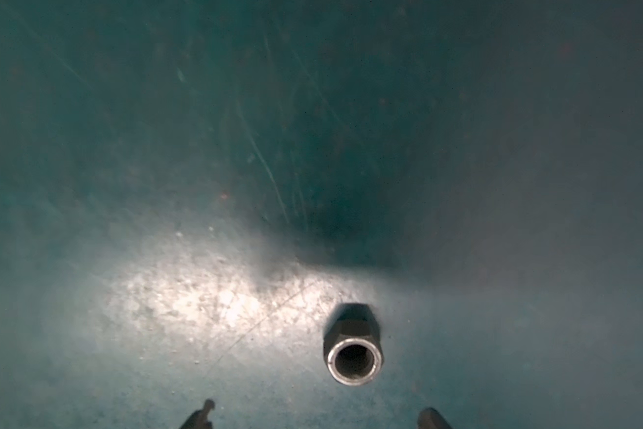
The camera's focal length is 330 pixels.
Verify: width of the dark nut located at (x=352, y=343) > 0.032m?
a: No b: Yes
a: No
